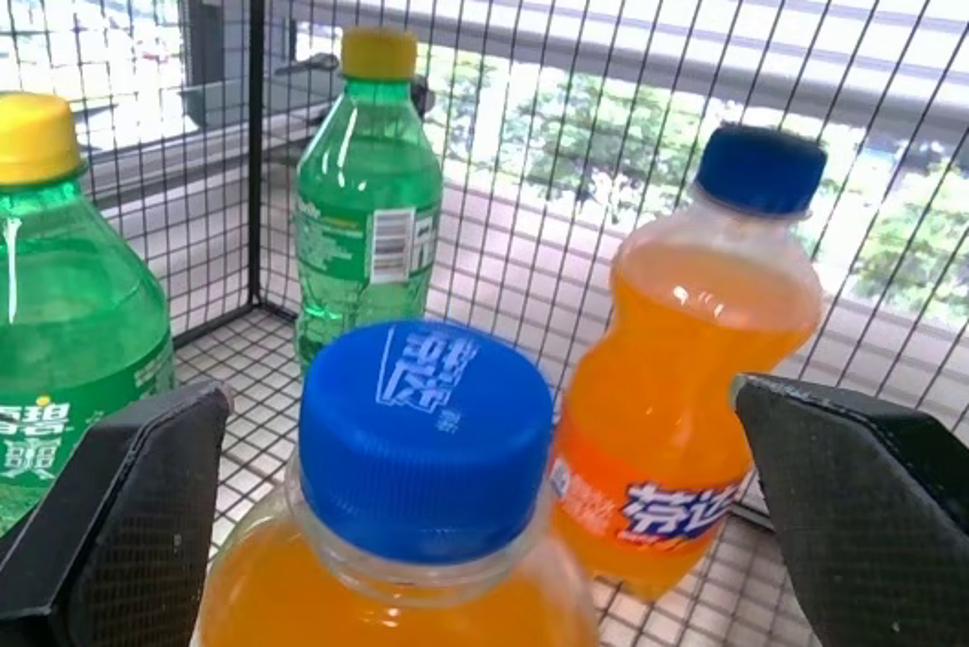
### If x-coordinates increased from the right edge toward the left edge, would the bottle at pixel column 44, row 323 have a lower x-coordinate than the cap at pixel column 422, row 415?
No

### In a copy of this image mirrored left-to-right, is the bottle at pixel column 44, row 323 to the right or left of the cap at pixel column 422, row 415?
Right

